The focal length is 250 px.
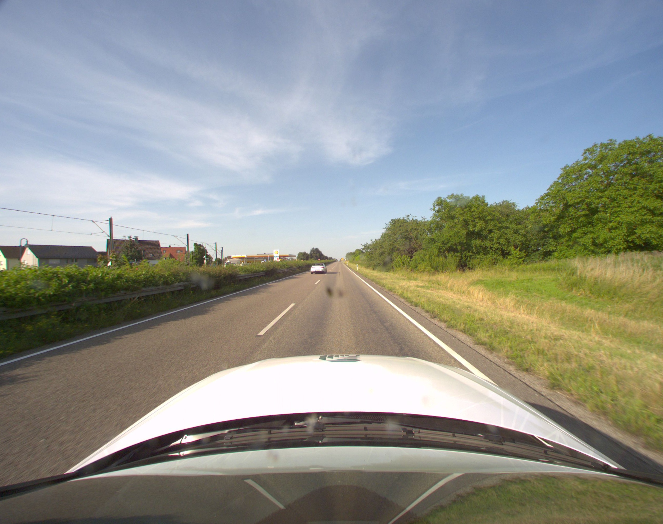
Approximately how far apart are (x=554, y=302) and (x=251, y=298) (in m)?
13.4

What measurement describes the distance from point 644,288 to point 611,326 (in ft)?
13.3

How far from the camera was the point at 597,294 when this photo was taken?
11003 mm

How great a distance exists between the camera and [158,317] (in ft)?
23.4

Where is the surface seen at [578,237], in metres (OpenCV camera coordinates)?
(24.95, -2.32, 25.53)

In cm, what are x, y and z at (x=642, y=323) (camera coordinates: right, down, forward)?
(863, 175, 698)

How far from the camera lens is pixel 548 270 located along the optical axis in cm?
2271

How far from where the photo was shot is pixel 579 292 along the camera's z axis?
12.1m

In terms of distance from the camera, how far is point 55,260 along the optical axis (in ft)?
215

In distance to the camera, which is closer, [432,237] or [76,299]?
[76,299]

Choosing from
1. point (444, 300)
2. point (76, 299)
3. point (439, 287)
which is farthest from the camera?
point (439, 287)

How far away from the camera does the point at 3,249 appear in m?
73.1

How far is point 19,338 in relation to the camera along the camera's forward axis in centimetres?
468

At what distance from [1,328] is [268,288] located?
1014cm

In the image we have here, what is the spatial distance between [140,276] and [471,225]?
108 ft

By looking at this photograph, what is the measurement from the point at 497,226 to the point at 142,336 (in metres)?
35.7

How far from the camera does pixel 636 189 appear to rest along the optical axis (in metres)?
21.8

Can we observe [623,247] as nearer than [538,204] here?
Yes

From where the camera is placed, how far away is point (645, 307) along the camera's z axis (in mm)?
8816

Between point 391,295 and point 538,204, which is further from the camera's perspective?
point 538,204

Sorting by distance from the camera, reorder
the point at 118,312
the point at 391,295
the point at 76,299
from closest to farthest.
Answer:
the point at 76,299 → the point at 118,312 → the point at 391,295

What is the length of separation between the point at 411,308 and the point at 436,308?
720 millimetres

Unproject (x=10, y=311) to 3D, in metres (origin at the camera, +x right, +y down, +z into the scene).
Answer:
(-6.47, 1.01, 4.93)
